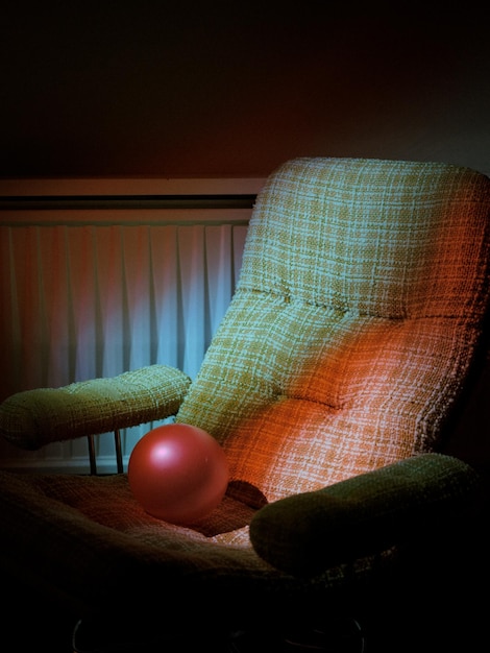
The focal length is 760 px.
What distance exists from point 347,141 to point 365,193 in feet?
1.89

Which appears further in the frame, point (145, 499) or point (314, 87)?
point (314, 87)

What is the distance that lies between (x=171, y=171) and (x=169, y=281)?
0.32 metres

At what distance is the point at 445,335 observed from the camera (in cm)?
137

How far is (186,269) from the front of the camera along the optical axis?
2.09m

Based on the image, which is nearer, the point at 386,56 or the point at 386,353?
the point at 386,353

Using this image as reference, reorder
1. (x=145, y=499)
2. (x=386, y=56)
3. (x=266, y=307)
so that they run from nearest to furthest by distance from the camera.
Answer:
1. (x=145, y=499)
2. (x=266, y=307)
3. (x=386, y=56)

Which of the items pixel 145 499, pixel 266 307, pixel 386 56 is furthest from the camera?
pixel 386 56

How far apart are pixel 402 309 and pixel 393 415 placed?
233mm

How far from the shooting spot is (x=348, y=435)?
4.62 feet

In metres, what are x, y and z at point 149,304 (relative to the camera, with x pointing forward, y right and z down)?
(2.10, -0.26, -0.06)

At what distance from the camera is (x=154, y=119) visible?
2.05 meters

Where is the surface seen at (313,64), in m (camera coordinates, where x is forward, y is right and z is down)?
(1.95, 0.17, -0.67)

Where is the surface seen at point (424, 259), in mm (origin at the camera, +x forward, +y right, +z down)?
(1440, 339, -127)

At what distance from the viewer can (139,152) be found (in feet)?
6.94

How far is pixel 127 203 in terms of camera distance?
2.01 metres

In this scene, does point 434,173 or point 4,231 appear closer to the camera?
point 434,173

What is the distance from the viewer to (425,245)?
145cm

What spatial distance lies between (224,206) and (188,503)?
3.08 ft

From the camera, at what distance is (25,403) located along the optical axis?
138cm

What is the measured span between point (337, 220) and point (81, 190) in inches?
29.0

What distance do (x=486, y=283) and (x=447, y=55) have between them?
84 centimetres

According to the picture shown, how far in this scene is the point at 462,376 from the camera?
1.33m
